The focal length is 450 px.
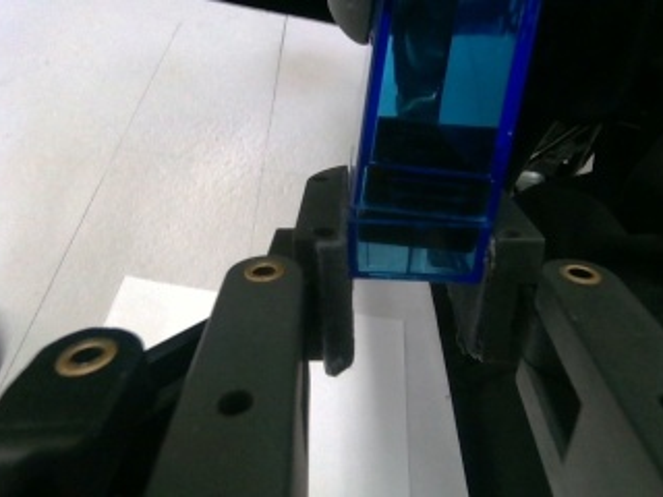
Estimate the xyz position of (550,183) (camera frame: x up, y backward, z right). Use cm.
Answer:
(5.7, -37.9, 19.2)

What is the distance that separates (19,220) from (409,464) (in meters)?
0.232

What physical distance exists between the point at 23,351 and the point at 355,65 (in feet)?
1.169

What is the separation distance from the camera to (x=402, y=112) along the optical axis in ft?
0.288

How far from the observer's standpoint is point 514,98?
84 mm

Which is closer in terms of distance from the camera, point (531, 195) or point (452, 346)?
point (452, 346)

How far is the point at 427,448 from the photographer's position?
0.207 metres

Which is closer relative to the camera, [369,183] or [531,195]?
[369,183]

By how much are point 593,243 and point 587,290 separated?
265mm

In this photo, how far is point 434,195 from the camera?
91 millimetres

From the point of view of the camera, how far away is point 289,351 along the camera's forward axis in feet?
0.205

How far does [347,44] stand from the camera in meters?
0.457

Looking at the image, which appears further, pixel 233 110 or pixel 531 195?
pixel 531 195

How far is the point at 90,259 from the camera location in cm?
23.8

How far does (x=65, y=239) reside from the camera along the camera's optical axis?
24.4 cm

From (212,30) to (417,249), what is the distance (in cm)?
40.2

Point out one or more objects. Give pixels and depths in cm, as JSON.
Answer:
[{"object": "blue stamp", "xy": [436, 156], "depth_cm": 8.9}]

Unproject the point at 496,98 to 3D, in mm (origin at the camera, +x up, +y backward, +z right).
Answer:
(29, -84, 32)
